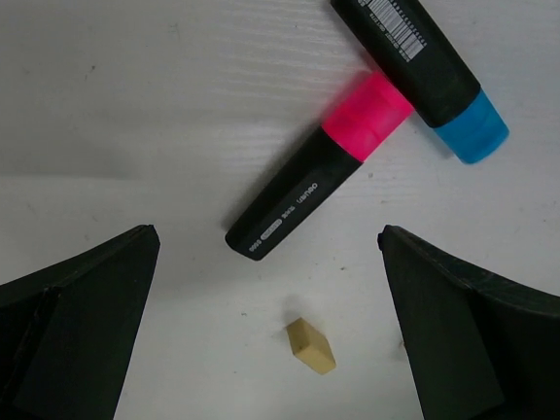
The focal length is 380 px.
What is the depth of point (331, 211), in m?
0.20
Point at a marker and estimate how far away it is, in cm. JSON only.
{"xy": [360, 123], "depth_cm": 16.4}
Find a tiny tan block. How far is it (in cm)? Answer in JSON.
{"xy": [310, 344], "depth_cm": 23.0}
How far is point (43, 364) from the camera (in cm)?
8.0
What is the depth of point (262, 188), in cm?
18.8
